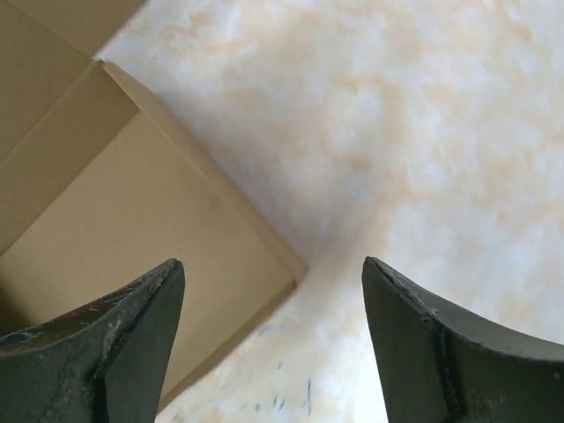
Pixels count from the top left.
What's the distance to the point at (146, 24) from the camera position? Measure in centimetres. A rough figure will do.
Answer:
about 30 cm
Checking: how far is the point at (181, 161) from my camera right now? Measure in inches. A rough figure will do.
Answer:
about 11 in
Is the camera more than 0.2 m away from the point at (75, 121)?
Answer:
yes
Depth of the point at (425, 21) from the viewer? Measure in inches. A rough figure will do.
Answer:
about 10 in
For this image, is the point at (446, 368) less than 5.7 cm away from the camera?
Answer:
no
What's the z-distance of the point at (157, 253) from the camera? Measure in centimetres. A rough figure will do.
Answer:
about 29 cm
